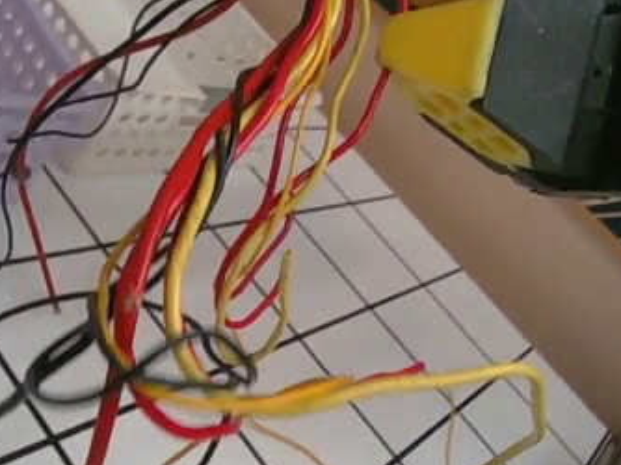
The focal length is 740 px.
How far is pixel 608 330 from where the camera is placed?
0.724 m

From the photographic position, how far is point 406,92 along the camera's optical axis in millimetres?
255

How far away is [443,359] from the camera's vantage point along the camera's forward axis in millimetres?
580

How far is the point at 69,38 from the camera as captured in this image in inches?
17.09

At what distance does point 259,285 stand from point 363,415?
4.39 inches

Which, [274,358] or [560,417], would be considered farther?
[560,417]

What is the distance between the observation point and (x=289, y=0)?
87.1cm

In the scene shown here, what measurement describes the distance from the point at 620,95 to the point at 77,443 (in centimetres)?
26.1

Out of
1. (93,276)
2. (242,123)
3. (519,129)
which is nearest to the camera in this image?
(242,123)

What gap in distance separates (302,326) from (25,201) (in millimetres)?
198

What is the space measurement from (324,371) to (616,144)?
0.914 ft

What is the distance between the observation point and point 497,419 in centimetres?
56.4

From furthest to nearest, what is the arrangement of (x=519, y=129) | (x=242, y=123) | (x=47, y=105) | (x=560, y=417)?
(x=560, y=417) > (x=47, y=105) > (x=519, y=129) > (x=242, y=123)

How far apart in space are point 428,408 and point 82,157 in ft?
0.950

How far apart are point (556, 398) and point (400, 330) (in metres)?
0.184

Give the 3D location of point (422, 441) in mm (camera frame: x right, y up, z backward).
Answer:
(75, -139, -484)

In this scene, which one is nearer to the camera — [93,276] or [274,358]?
[93,276]

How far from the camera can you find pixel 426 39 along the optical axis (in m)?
0.238

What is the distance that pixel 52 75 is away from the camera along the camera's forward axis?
0.399m

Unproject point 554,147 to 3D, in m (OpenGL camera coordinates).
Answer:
(0.076, 0.026, -0.235)

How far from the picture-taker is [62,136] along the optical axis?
386 mm

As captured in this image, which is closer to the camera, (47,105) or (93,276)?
(47,105)

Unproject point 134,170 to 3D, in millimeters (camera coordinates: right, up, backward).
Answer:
(-120, 42, -499)
